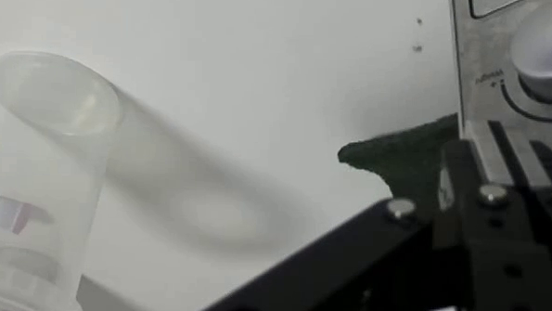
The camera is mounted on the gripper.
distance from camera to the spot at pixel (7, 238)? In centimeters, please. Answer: 29.4 cm
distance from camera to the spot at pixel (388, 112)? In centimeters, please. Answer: 35.6 cm
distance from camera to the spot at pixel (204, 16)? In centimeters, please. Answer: 31.2 cm
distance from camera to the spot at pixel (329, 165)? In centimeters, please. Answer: 40.5 cm
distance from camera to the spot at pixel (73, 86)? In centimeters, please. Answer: 36.3 cm
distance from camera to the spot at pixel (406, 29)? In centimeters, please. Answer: 30.1 cm
